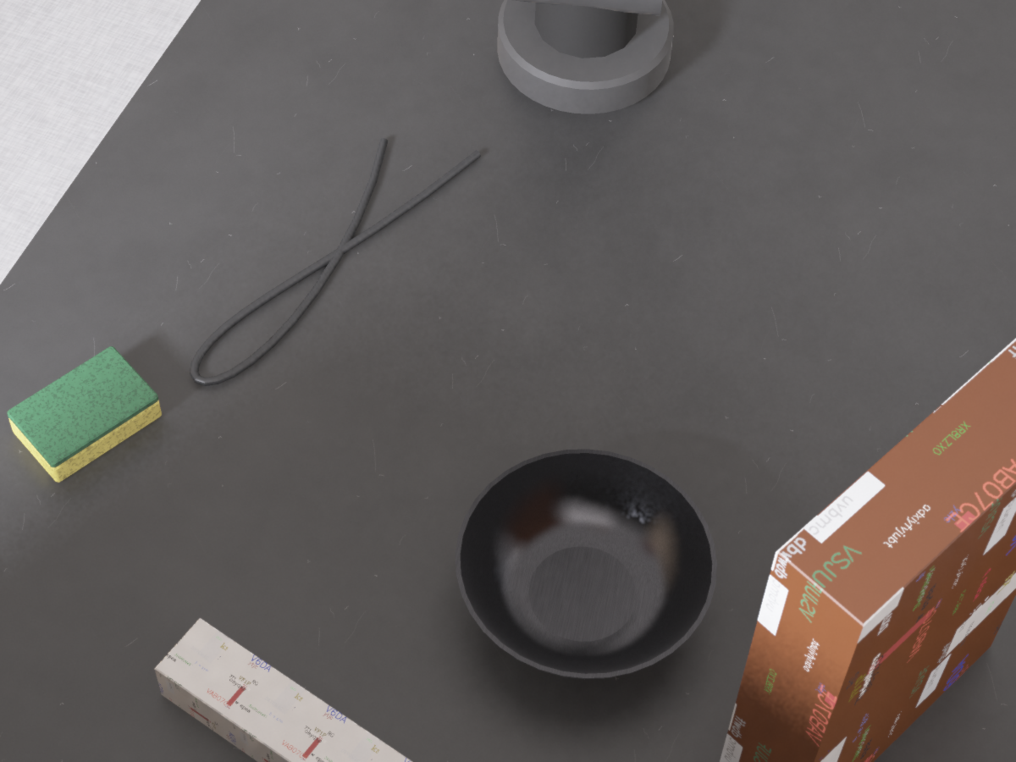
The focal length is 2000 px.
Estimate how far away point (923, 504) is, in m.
0.99
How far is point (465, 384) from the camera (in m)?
1.38
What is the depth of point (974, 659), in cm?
125.9
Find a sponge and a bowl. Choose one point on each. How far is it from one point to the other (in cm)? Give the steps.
Sponge: at (85, 413), depth ~ 132.9 cm
Bowl: at (586, 563), depth ~ 129.7 cm
Difference across the image ~ 34.6 cm
Depth difference = 132.9 - 129.7 = 3.2 cm
Distance = sqrt(difference across the image**2 + depth difference**2) = sqrt(34.6**2 + 3.2**2) = 34.7 cm
